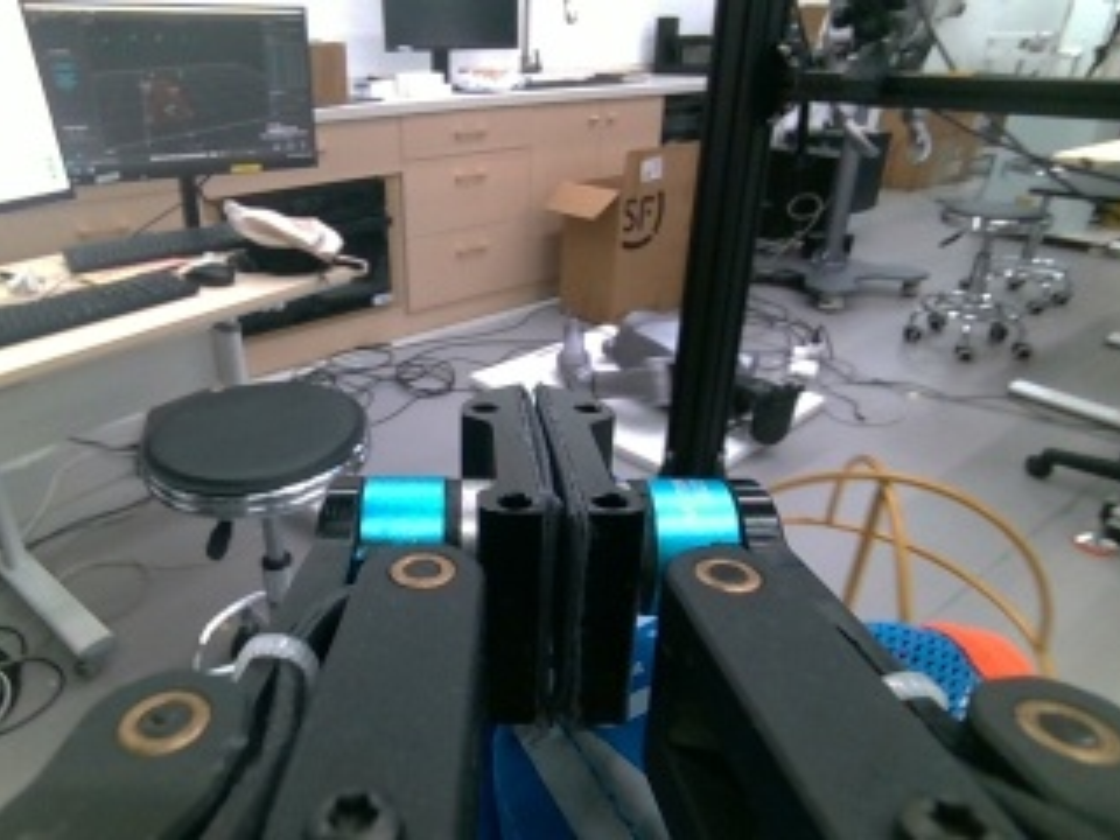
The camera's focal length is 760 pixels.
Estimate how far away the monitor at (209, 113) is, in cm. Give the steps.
Real size ≈ 51.1 cm
Endpoints: (54, 113), (313, 113)
Size in the image = 313 - 54 = 259 px
Distance = focal length × real size / size in the image = 760 × 51.1 / 259 = 149.9 cm
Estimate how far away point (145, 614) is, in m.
1.557
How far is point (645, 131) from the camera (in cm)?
317.0
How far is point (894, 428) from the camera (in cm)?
218.6
